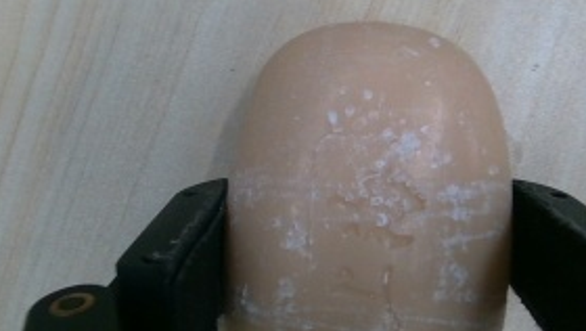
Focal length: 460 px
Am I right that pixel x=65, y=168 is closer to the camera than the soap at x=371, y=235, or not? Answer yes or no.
No
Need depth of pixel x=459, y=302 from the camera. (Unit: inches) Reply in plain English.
The depth is 2.8 in.
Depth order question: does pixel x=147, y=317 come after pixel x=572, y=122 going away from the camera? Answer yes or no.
No
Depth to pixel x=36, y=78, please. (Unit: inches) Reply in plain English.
I'd estimate 4.5 in.
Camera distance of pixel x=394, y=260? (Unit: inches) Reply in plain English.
That's 2.8 in.
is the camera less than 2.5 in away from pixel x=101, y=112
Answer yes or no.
No
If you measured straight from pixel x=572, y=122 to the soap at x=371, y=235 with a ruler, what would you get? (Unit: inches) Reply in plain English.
Estimated: 2.7 in.
